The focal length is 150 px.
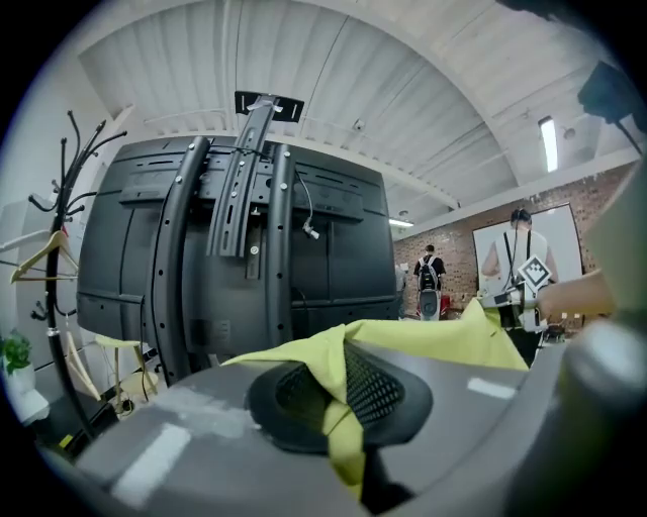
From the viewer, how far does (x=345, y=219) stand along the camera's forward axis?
401 mm

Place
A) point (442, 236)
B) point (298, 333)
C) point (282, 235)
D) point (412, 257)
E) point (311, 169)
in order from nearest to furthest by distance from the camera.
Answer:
point (282, 235) < point (298, 333) < point (311, 169) < point (442, 236) < point (412, 257)

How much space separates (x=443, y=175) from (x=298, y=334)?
3.081 metres

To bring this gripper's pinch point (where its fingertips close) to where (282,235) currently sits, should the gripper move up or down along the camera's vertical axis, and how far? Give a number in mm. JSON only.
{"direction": "up", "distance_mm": 101}

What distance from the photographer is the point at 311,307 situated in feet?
1.304

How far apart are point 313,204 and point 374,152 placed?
2085mm

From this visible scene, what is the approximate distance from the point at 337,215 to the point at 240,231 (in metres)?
0.233

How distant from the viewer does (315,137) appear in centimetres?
159.1

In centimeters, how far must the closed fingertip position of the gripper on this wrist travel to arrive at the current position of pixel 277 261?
18.5

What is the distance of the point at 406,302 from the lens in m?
3.938

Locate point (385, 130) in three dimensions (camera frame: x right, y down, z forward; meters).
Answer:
(0.709, -1.547, 1.404)

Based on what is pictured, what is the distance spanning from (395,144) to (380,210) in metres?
1.813

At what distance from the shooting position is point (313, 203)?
1.177 feet

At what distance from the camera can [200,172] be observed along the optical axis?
0.856 ft

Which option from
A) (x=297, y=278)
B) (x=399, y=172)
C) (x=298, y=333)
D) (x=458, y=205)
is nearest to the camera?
(x=298, y=333)

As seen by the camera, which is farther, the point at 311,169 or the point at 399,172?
the point at 399,172

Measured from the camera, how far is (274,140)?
1495 millimetres

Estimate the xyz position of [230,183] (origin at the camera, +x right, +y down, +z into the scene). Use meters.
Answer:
(-0.210, -0.176, 0.288)

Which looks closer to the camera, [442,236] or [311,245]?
[311,245]

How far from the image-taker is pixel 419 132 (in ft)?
4.384

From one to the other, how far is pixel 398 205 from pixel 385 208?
3.067m

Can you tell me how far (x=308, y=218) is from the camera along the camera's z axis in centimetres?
30.1

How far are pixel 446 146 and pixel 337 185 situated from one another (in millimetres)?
2303

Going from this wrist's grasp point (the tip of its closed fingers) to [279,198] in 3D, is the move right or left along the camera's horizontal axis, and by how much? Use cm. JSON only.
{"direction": "left", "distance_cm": 9.7}

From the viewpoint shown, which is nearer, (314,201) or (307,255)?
(314,201)

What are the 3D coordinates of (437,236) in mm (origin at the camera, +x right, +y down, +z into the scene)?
(2718, -612, 3215)

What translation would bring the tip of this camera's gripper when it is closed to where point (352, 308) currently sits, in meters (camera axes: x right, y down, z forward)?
(0.069, 0.079, 0.310)
